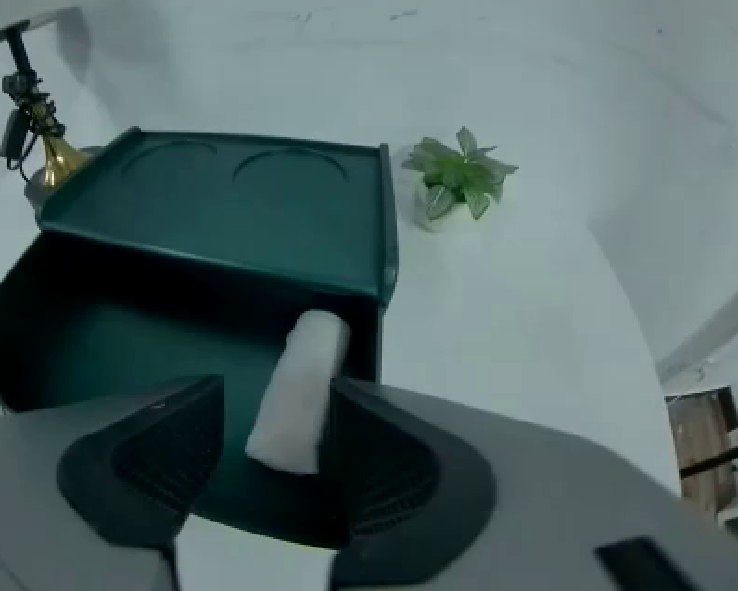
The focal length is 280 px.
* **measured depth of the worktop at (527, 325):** 265 mm
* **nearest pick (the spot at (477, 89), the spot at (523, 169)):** the spot at (477, 89)
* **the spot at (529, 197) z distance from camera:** 304 mm
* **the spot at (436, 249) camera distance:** 271 mm
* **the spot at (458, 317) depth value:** 249 mm
